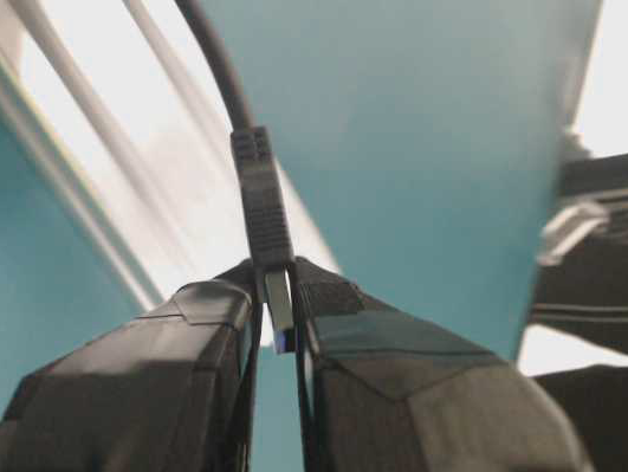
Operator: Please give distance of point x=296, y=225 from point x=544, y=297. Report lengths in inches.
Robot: 6.6 inches.
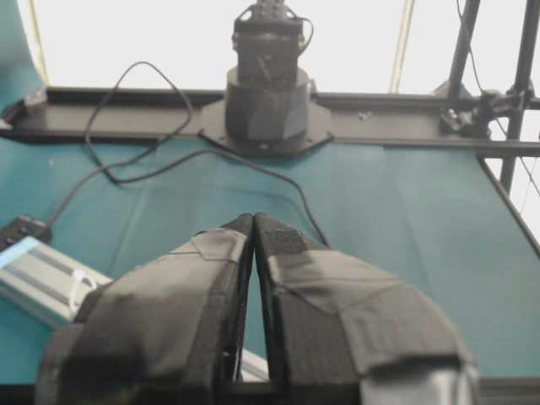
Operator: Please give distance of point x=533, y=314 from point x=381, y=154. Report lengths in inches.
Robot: 13.0 inches.
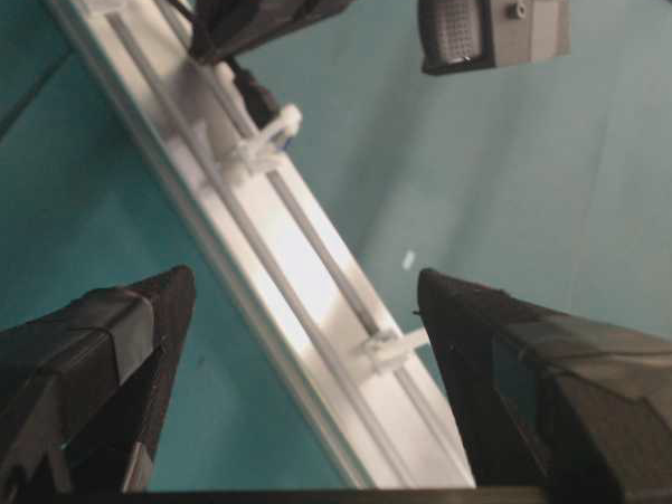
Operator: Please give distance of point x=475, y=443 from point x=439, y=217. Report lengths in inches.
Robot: 12.3 inches.
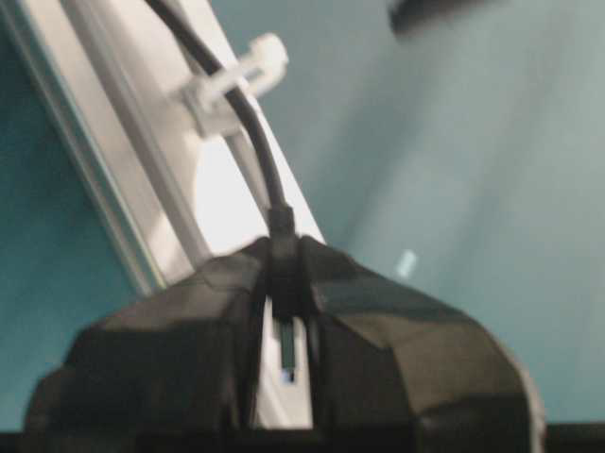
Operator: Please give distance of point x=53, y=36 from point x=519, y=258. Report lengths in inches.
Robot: 8.9 inches.
